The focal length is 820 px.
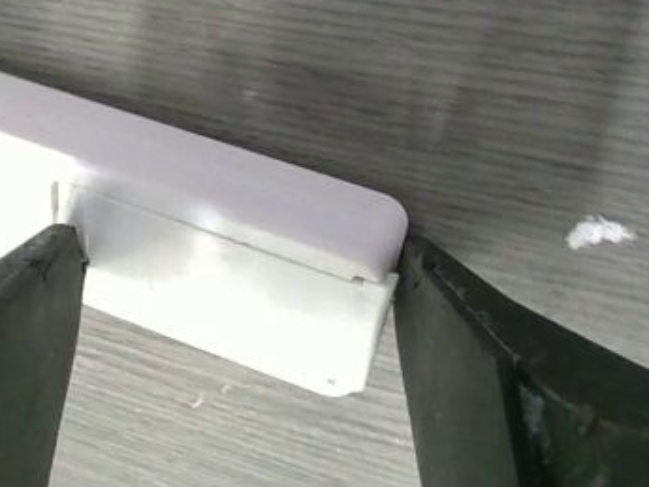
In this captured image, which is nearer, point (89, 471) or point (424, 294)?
point (424, 294)

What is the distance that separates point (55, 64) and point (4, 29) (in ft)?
0.040

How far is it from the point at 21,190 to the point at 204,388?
0.241ft

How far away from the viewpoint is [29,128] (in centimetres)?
14.1

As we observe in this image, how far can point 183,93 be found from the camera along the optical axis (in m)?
0.148

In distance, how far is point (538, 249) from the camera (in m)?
0.146

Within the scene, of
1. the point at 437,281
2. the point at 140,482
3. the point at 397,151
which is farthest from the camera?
the point at 140,482

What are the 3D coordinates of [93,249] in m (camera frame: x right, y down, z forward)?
(-0.043, 0.001, 0.148)

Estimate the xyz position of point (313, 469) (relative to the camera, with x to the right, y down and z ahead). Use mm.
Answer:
(-3, 54, 202)

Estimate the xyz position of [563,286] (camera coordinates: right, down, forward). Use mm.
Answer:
(42, 7, 149)

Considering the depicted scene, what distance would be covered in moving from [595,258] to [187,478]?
0.129 meters

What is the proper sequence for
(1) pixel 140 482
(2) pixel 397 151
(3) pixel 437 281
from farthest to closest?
(1) pixel 140 482 > (2) pixel 397 151 > (3) pixel 437 281

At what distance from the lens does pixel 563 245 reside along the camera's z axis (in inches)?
5.66

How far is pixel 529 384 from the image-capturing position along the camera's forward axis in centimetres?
8.5

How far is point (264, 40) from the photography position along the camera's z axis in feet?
0.448

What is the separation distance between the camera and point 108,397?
212 mm

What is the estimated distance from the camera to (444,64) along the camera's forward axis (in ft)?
0.427

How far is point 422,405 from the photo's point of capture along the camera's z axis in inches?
5.14

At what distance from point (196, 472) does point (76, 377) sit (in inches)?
1.60

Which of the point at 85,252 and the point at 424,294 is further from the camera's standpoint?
the point at 85,252

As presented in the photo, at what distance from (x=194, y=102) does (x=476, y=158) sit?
0.052 meters

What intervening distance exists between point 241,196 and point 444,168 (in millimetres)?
35

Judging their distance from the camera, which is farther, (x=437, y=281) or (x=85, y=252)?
(x=85, y=252)
